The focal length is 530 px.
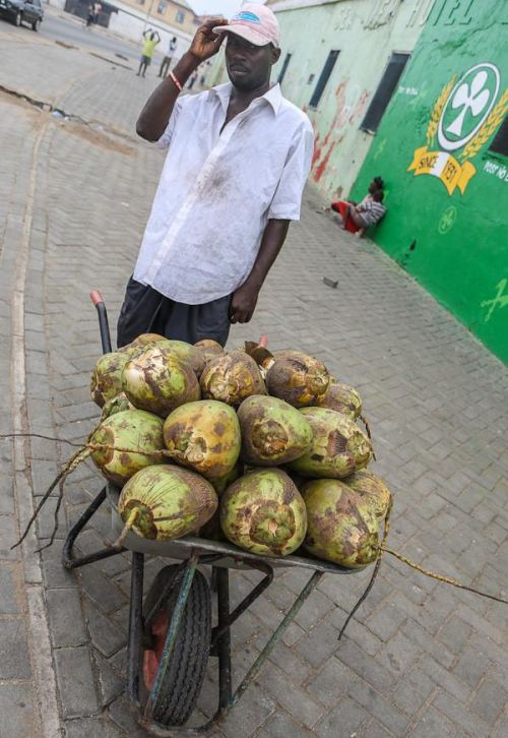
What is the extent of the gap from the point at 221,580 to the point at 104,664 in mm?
608

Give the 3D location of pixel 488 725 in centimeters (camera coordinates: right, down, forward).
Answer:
(113, 172, 257)

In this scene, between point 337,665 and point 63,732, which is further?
point 337,665

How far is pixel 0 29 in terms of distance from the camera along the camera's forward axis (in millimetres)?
18812

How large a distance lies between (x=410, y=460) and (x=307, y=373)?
2.88m

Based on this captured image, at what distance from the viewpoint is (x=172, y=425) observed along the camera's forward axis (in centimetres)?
169

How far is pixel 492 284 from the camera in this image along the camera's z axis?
308 inches

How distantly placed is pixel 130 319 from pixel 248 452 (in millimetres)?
1604

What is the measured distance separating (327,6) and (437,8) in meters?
7.67

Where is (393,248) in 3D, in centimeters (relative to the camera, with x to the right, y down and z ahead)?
(273, -235, 1038)

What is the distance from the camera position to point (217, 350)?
227 cm

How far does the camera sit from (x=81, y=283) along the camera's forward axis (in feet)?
16.8

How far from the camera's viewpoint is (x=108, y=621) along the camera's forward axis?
2.36 m

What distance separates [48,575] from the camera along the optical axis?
8.00 ft

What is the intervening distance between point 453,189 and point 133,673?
8899 millimetres

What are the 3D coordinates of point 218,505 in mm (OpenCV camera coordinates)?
(-115, 447, 1738)

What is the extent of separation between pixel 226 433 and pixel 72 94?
14.4 metres

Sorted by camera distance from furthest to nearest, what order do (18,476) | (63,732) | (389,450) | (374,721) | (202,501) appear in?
(389,450) > (18,476) > (374,721) > (63,732) > (202,501)

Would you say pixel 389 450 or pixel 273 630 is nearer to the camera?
pixel 273 630

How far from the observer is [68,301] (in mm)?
4711

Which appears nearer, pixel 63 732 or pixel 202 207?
pixel 63 732

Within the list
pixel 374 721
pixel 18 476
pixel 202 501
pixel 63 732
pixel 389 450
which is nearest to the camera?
pixel 202 501

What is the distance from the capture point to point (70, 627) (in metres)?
2.28
